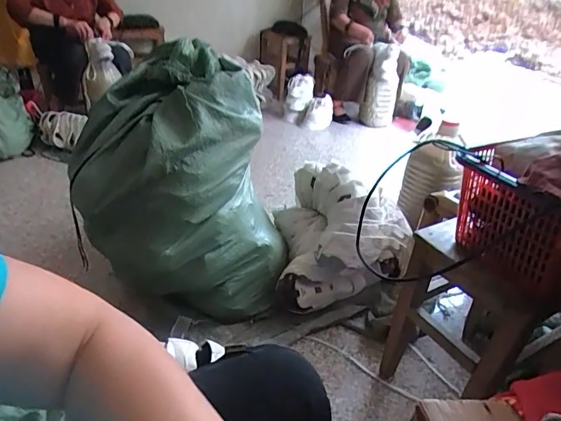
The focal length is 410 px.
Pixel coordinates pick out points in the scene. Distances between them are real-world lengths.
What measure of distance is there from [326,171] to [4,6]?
1784mm

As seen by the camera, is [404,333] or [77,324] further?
[404,333]

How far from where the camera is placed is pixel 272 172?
1.95 m

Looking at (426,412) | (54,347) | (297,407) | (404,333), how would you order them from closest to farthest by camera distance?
(54,347), (426,412), (297,407), (404,333)

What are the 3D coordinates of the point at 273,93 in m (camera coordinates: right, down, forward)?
(-0.046, -0.757, 2.674)

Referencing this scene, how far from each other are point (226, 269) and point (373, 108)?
192.1 centimetres

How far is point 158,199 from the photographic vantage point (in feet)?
2.85

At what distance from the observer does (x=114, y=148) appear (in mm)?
881

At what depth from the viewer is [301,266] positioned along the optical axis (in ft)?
3.51

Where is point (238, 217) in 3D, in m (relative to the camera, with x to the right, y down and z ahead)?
(-0.104, 0.016, 1.023)

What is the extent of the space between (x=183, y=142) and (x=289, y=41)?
2.08m

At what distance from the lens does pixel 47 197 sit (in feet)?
5.24

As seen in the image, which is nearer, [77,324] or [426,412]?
[77,324]

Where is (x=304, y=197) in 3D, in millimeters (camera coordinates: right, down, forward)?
(72, -40, 1240)

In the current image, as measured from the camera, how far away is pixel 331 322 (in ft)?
3.65

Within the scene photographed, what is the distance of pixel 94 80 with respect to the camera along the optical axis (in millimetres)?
2014

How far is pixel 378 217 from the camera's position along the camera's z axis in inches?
41.58

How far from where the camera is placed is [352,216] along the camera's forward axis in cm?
104.1

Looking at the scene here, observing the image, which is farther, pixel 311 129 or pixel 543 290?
pixel 311 129

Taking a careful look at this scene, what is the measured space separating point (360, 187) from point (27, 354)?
3.067 ft

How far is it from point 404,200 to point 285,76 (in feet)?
4.38

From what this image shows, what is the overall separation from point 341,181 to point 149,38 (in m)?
1.92

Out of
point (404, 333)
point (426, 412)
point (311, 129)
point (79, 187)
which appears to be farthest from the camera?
point (311, 129)
